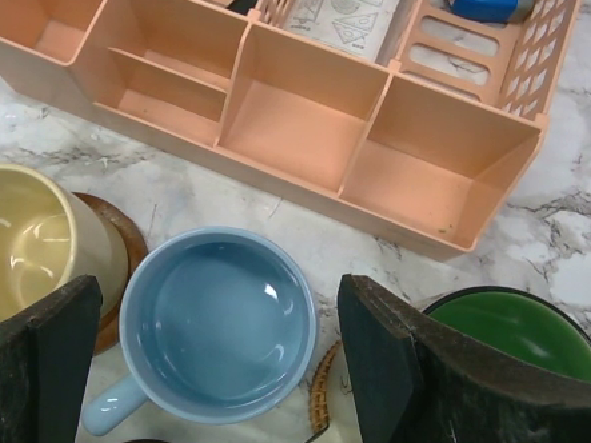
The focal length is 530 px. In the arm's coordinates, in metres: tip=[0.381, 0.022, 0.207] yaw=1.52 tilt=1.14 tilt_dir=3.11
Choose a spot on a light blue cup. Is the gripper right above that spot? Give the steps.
Light blue cup: pixel (218, 323)
Spot straight below the gripper: (235, 325)
Gap right in the image ~ -0.011 m
Gap up in the image ~ 0.001 m
Image right, in the arm's axes = (cos(yaw), sin(yaw)) = (cos(1.52), sin(1.52)) = (0.051, 0.999)
Image up, in the arm's axes = (-sin(yaw), cos(yaw)) = (-0.999, 0.051)
Move = gap right * image right + gap up * image up = -0.011 * (0.051, 0.999) + 0.001 * (-0.999, 0.051) = (-0.002, -0.011) m
Target = tip + move = (0.381, 0.022) + (-0.002, -0.011) = (0.379, 0.011) m
Distance to move = sqrt((-0.002)**2 + (-0.011)**2) = 0.011 m
Lined up (within 0.02 m)? 0.011 < 0.02, so yes
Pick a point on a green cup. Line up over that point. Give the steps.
Green cup: pixel (511, 320)
Spot straight below the gripper: (235, 325)
Gap right in the image ~ 0.132 m
Gap up in the image ~ -0.004 m
Image right, in the arm's axes = (cos(yaw), sin(yaw)) = (cos(1.52), sin(1.52)) = (0.051, 0.999)
Image up, in the arm's axes = (-sin(yaw), cos(yaw)) = (-0.999, 0.051)
Move = gap right * image right + gap up * image up = 0.132 * (0.051, 0.999) + (-0.004) * (-0.999, 0.051) = (0.011, 0.132) m
Target = tip + move = (0.381, 0.022) + (0.011, 0.132) = (0.392, 0.154) m
Distance to move = sqrt(0.011**2 + 0.132**2) = 0.132 m
Lined up to begin with (within 0.02 m)? 0.132 >= 0.02, so no
